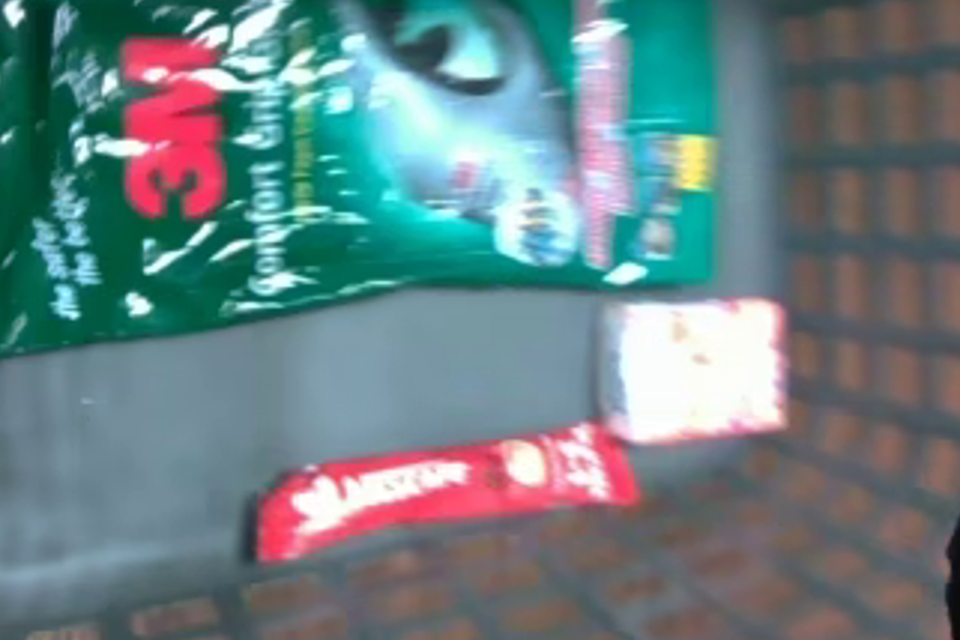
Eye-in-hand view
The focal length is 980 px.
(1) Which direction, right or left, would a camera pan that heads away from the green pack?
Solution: Right
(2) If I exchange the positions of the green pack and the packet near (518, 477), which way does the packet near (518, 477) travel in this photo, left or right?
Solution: Left
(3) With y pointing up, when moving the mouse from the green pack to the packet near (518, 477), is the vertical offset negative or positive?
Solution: Negative
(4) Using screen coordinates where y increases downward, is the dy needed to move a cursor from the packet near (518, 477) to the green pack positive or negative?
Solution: Negative
